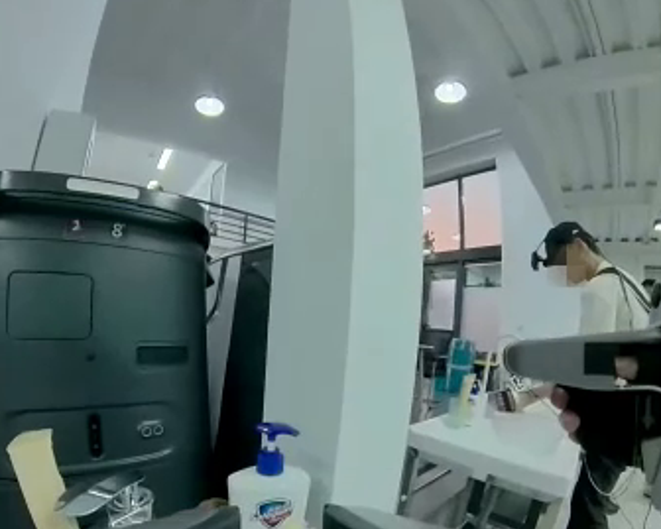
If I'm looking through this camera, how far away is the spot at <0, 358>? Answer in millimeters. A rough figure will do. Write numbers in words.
three hundred six millimetres
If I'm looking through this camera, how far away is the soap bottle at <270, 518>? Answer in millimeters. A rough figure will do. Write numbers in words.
two hundred twenty-one millimetres
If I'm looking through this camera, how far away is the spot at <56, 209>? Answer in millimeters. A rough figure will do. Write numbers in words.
four hundred nineteen millimetres
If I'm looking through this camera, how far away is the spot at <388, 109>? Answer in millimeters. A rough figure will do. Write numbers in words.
five hundred ninety-four millimetres
